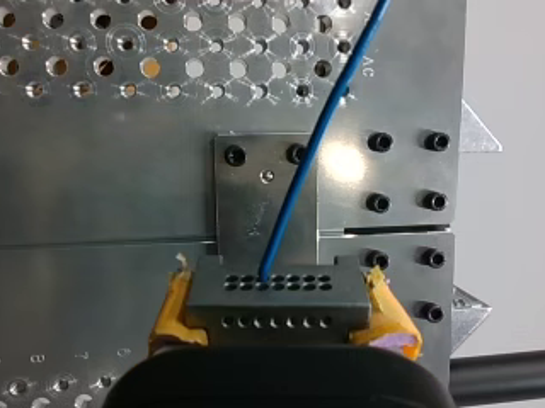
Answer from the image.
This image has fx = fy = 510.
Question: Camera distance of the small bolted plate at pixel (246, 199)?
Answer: 9.6 inches

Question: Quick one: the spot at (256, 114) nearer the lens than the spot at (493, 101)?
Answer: Yes

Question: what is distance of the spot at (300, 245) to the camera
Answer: 9.9 inches

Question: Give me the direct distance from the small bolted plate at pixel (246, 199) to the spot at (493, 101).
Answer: 6.2 inches

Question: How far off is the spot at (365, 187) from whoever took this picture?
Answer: 10.2 inches

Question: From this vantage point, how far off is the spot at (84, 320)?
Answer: 9.6 inches

